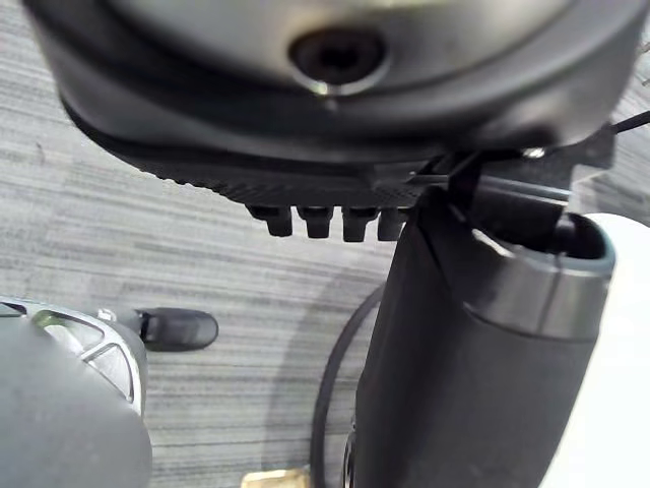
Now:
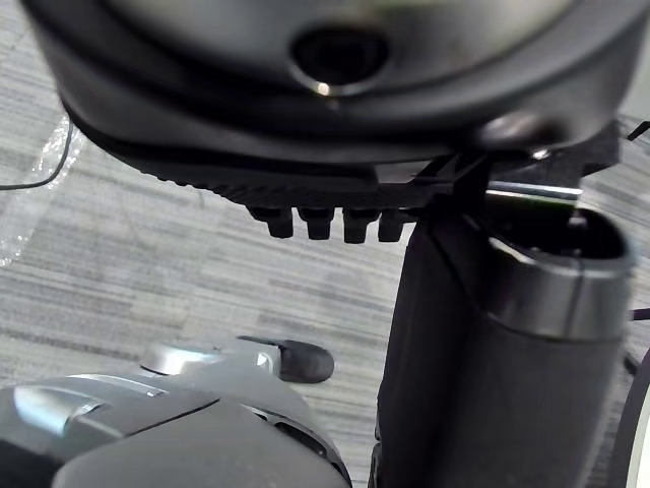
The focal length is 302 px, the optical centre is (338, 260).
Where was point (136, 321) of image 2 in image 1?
out of view
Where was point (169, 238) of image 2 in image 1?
[0, 200]
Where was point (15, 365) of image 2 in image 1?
out of view
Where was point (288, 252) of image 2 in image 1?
[159, 212]
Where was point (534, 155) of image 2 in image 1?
moved
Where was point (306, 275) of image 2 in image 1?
[181, 235]
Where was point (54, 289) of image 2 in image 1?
out of view
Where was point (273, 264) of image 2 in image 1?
[139, 225]
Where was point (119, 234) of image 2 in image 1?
out of view
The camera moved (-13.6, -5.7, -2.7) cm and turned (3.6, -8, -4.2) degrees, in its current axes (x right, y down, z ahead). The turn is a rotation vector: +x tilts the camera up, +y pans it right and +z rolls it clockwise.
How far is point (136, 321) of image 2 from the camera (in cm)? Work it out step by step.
In image 1: out of view, so can't triangulate
Depth ≈ 52.0 cm
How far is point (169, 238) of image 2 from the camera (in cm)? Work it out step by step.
In image 1: (0, 200)
Lens distortion: too large to triangulate
Depth ≈ 55.9 cm
